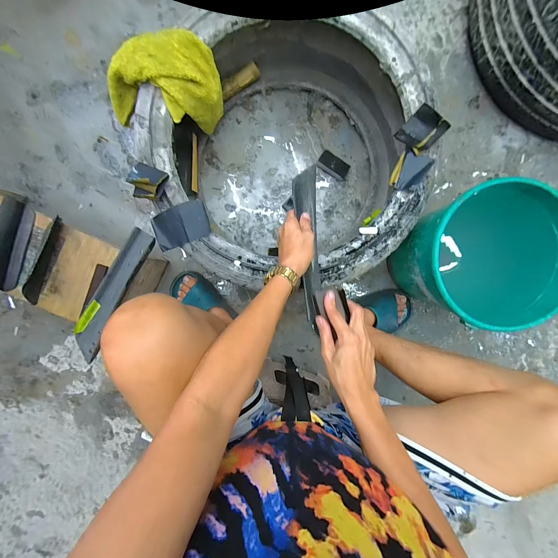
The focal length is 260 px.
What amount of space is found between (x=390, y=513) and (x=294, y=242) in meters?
0.34

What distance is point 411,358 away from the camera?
0.48 meters

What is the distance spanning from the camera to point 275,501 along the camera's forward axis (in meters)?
0.25

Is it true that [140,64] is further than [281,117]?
No

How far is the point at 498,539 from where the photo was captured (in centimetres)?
75.1

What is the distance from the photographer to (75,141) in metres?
0.68

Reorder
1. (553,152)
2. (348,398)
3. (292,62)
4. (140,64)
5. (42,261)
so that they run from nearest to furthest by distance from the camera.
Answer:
(348,398), (140,64), (42,261), (292,62), (553,152)

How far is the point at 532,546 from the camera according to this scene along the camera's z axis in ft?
2.45

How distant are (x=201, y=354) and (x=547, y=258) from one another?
0.68 meters

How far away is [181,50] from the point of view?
0.45m

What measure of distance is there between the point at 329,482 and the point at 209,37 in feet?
2.32

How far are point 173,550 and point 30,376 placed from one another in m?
0.83

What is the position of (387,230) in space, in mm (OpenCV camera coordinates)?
(206, -92, 488)

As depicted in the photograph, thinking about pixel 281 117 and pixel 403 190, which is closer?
pixel 403 190

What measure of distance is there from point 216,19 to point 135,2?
40.6cm

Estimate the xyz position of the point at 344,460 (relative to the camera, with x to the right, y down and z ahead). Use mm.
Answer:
(73, 202, 287)

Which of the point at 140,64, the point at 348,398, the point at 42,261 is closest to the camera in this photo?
the point at 348,398

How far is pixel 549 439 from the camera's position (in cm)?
32.1

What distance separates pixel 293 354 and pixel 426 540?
537mm

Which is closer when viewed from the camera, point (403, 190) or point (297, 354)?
point (403, 190)

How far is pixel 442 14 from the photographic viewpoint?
0.68m

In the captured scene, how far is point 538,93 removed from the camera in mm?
599

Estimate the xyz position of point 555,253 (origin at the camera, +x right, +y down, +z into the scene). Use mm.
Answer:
(542, -50, 503)
